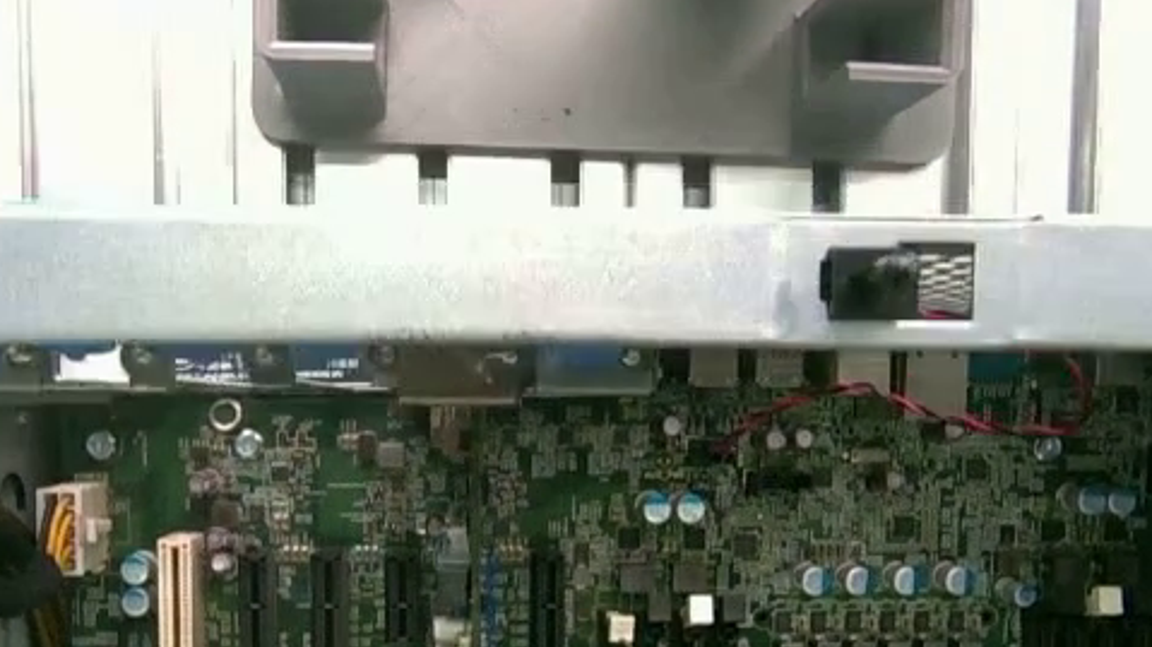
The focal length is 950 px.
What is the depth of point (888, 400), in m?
0.269
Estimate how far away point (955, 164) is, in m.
0.287
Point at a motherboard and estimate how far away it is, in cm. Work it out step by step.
Position in the image: (756, 588)
Opposite edges: (73, 627), (1025, 637)
Apparent size = √((1025 - 73)² + (637 - 627)²) = 952 px
True size ≈ 27.6 cm
Depth = focal length · true size / apparent size = 950 · 27.6 / 952 = 27.5 cm
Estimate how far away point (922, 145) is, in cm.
28.4
